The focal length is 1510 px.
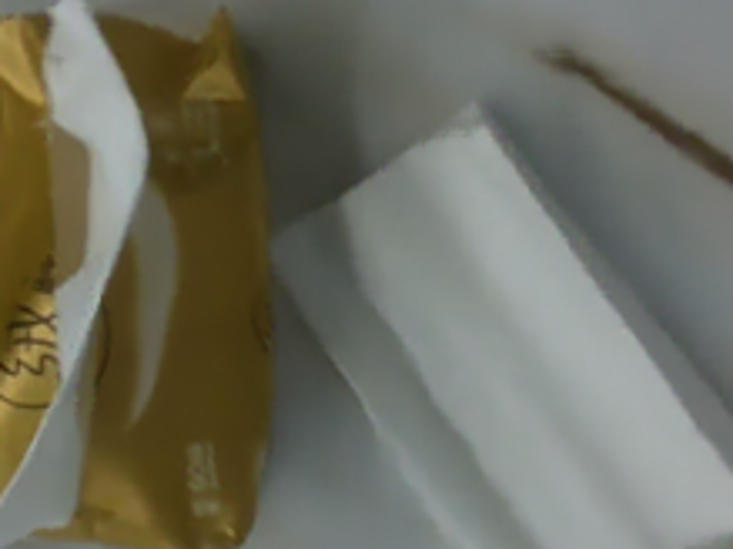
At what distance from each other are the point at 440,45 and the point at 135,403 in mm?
134

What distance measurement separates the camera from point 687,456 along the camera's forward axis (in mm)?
417

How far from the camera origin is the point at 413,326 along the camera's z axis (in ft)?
1.35

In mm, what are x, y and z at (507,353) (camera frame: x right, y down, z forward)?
(37, 21, 416)

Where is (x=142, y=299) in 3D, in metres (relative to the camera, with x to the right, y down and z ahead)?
(-0.051, 0.006, 0.345)

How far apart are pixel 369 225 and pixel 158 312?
0.08 m

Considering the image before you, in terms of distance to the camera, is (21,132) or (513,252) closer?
(21,132)

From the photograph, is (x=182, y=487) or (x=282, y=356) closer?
(x=182, y=487)

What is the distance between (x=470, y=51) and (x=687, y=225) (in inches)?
3.00

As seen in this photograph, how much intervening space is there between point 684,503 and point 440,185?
10.7 cm

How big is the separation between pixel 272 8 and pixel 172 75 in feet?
0.18

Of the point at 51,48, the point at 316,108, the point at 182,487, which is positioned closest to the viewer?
the point at 51,48

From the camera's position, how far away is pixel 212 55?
362mm

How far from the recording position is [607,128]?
16.58 inches

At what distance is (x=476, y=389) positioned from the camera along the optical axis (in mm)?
416

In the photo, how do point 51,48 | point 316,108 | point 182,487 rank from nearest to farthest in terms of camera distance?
point 51,48, point 182,487, point 316,108

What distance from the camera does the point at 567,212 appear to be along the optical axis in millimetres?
423

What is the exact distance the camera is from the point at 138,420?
1.138 ft

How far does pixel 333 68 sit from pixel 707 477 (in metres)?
0.15

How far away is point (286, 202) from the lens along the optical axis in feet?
1.34

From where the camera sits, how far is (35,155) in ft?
1.14

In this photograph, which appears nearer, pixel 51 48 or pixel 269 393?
pixel 51 48

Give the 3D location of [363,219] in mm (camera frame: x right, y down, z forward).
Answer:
(-1, -15, 408)
